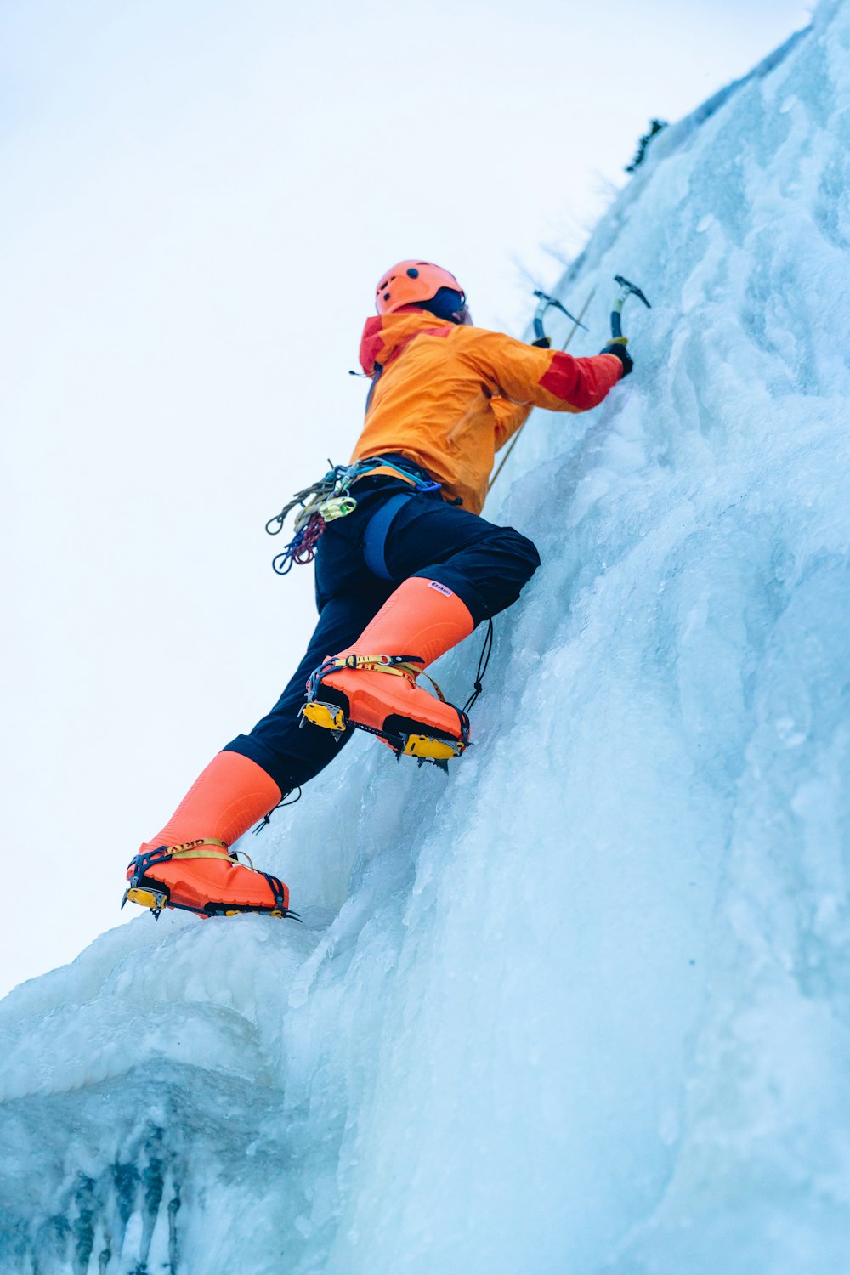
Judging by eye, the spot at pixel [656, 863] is 2.4 metres from the camera.
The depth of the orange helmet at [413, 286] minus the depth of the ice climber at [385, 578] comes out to 0.5 metres.
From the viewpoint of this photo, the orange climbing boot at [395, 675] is 2.8 metres away.
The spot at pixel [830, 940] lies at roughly 2.1 metres from the camera.
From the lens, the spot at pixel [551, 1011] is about 2.3 metres away.
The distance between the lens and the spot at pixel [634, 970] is 2.3 metres.
